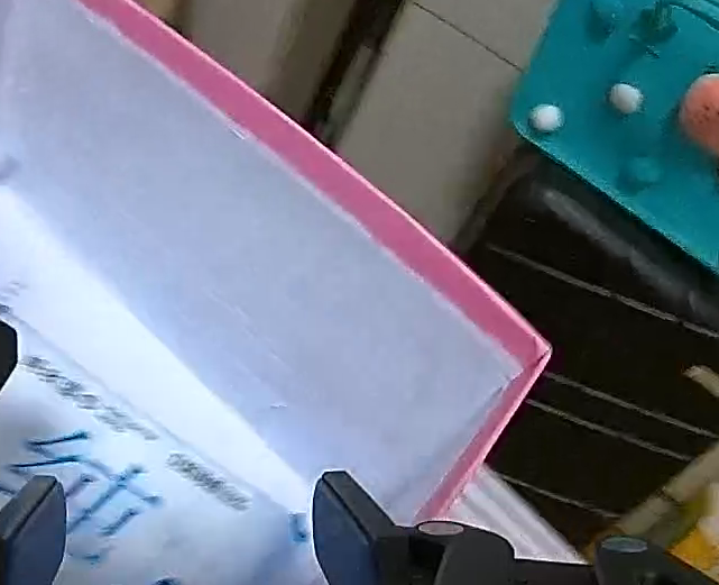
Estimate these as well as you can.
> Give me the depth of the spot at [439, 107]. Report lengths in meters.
roughly 1.00 m
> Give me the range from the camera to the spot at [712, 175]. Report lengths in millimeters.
roughly 712 mm
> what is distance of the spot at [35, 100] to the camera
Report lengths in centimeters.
roughly 27 cm
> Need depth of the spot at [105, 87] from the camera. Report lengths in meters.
roughly 0.25 m
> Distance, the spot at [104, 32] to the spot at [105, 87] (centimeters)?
roughly 2 cm
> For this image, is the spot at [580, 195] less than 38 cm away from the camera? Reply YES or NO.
NO
